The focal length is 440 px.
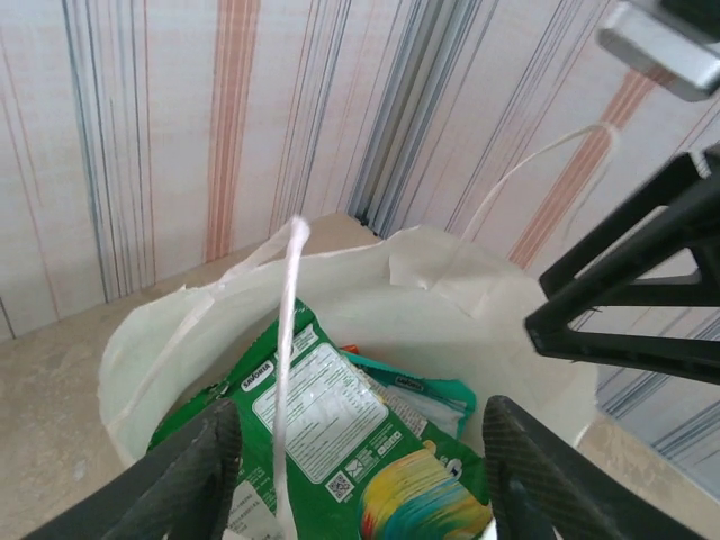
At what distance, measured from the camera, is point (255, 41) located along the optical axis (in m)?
0.42

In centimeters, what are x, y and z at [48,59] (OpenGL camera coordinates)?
(-21.6, 14.6, -30.5)

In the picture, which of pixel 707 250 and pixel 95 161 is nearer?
pixel 707 250

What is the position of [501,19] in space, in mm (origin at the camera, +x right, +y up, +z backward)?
(179, 305, -535)

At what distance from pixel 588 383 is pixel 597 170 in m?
0.40

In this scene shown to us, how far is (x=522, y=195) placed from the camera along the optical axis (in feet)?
1.95

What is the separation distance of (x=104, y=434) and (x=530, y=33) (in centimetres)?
61.9

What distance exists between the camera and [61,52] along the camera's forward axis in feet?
1.01

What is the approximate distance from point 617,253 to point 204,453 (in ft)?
0.44

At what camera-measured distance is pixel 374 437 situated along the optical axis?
25.4 cm

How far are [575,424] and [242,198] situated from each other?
0.44 meters

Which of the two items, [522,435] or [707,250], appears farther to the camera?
[707,250]

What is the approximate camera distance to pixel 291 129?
1.738 ft

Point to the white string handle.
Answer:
(287, 338)

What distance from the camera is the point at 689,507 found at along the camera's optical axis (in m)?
0.48

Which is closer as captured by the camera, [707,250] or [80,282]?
[707,250]

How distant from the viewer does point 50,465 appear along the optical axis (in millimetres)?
347

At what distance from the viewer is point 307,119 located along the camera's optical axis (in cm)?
53.9
